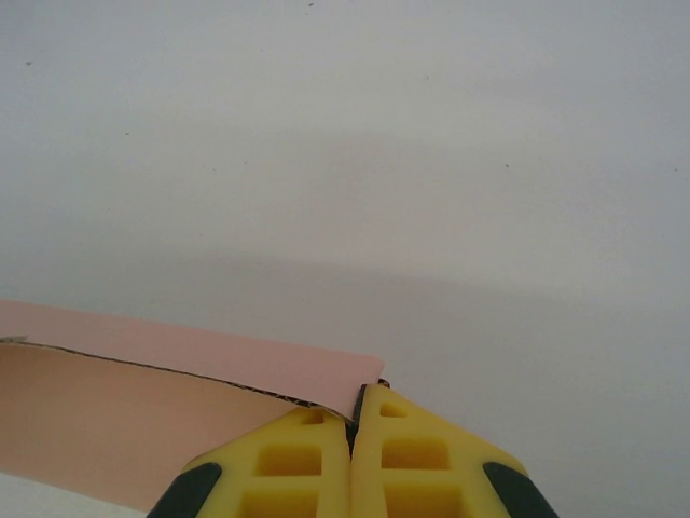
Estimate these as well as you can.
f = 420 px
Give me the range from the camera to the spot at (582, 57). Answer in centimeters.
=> 30.9 centimeters
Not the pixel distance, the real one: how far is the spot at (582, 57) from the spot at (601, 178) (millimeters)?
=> 117 millimeters
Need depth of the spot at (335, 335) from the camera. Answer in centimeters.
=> 22.8 centimeters
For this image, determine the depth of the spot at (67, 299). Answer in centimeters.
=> 26.7 centimeters
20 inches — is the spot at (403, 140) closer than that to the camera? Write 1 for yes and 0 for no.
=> 1
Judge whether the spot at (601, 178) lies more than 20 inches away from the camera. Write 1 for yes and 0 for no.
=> 0
